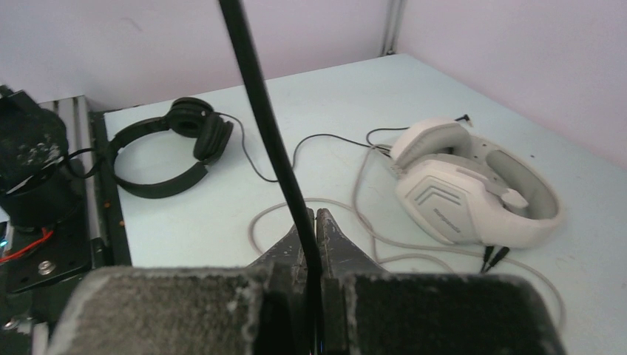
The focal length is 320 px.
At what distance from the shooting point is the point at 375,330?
31 millimetres

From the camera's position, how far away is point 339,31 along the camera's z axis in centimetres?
78.0

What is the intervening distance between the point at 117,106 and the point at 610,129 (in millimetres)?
888

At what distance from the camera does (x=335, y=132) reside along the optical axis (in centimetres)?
54.5

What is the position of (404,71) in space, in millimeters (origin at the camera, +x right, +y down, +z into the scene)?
(207, -250, 743)

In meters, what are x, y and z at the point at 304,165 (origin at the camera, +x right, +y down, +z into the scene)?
(-0.018, -0.019, 0.480)

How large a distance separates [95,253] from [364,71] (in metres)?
0.62

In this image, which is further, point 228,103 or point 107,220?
point 228,103

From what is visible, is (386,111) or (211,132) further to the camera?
(386,111)

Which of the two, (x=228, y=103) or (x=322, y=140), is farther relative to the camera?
(x=228, y=103)

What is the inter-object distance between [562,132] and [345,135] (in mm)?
400

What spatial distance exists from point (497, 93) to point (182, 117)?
610 mm

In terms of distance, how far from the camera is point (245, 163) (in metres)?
0.48

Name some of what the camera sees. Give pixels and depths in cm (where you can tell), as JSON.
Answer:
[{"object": "thick black cable", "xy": [259, 103]}, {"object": "white-grey headphones", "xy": [458, 192], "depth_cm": 33.2}]

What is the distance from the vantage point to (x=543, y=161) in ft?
1.69

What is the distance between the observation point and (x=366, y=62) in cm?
77.1

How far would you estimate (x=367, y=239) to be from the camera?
1.262ft

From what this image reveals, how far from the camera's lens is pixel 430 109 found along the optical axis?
0.62m
